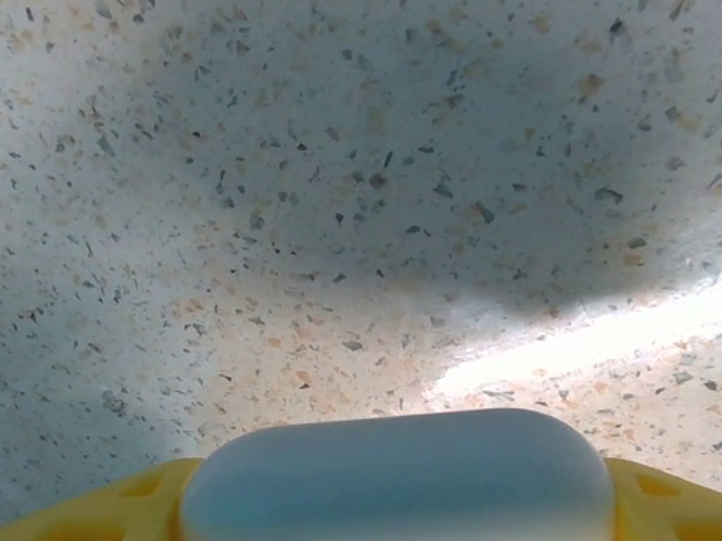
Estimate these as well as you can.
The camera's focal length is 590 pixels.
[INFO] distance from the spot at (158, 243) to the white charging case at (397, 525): 92 mm.
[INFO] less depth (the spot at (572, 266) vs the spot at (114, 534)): The spot at (114, 534).
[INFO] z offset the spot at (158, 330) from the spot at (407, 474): 79 mm.
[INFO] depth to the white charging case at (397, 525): 68 mm.
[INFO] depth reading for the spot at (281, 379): 146 mm.
